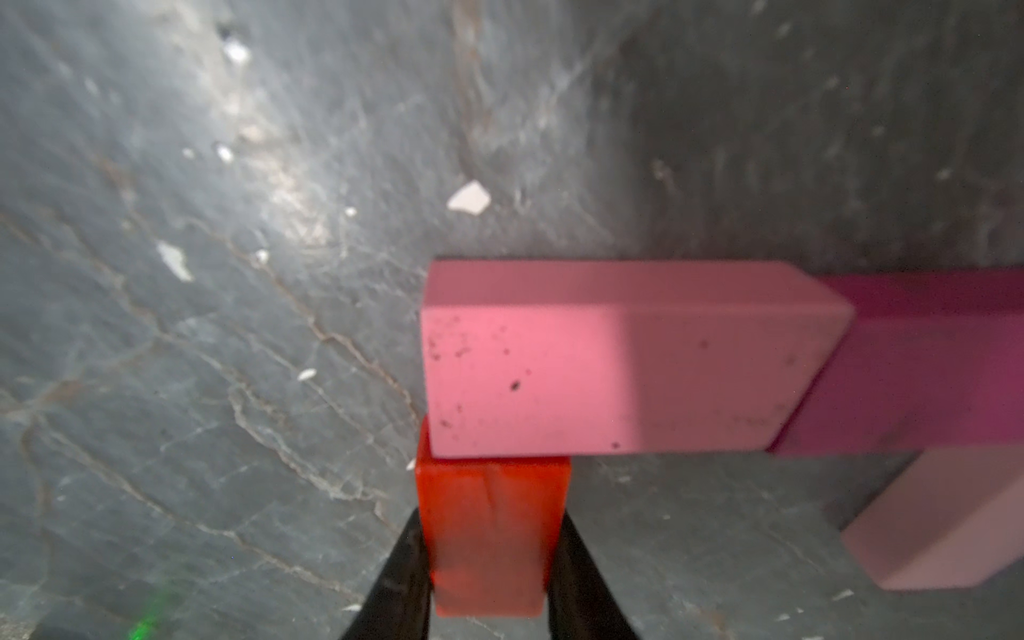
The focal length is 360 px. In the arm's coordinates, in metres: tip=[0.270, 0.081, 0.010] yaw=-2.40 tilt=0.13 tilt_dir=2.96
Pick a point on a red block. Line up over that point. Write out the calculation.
Red block: at (488, 554)
Spot straight below the gripper: (495, 525)
Offset right in the image ≈ -0.003 m
Offset up in the image ≈ 0.011 m (measured in the arm's xy plane; from this camera angle, the point appears below the landing spot)
Image right, in the arm's axes = (cos(yaw), sin(yaw)) = (cos(-2.40), sin(-2.40)) = (-0.737, -0.675)
Image up, in the arm's axes = (-sin(yaw), cos(yaw)) = (0.675, -0.737)
Move = offset right × image right + offset up × image up = -0.003 × (-0.737, -0.675) + 0.011 × (0.675, -0.737) = (0.010, -0.006) m
Goal = tip + move = (0.270, 0.081) + (0.010, -0.006) = (0.280, 0.075) m
Length of the move = √(0.010² + (-0.006)²) = 0.012 m
Already lined up (within 0.02 m)? 0.012 < 0.02, so yes
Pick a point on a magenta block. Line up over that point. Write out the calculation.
Magenta block: at (915, 377)
Spot straight below the gripper: (495, 525)
Offset right in the image ≈ 0.065 m
Offset up in the image ≈ 0.057 m
Image right, in the arm's axes = (cos(yaw), sin(yaw)) = (cos(-2.40), sin(-2.40)) = (-0.737, -0.675)
Image up, in the arm's axes = (-sin(yaw), cos(yaw)) = (0.675, -0.737)
Move = offset right × image right + offset up × image up = 0.065 × (-0.737, -0.675) + 0.057 × (0.675, -0.737) = (-0.009, -0.086) m
Goal = tip + move = (0.270, 0.081) + (-0.009, -0.086) = (0.261, -0.005) m
Length of the move = √((-0.009)² + (-0.086)²) = 0.086 m
Already lined up (within 0.02 m)? 0.086 ≥ 0.02, so no
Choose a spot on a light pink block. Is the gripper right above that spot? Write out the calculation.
Light pink block: at (608, 360)
Spot straight below the gripper: (495, 525)
Offset right in the image ≈ 0.015 m
Offset up in the image ≈ 0.062 m
Image right, in the arm's axes = (cos(yaw), sin(yaw)) = (cos(-2.40), sin(-2.40)) = (-0.737, -0.675)
Image up, in the arm's axes = (-sin(yaw), cos(yaw)) = (0.675, -0.737)
Move = offset right × image right + offset up × image up = 0.015 × (-0.737, -0.675) + 0.062 × (0.675, -0.737) = (0.031, -0.056) m
Goal = tip + move = (0.270, 0.081) + (0.031, -0.056) = (0.301, 0.025) m
Length of the move = √(0.031² + (-0.056)²) = 0.064 m
Lined up (within 0.02 m)? 0.064 ≥ 0.02, so no
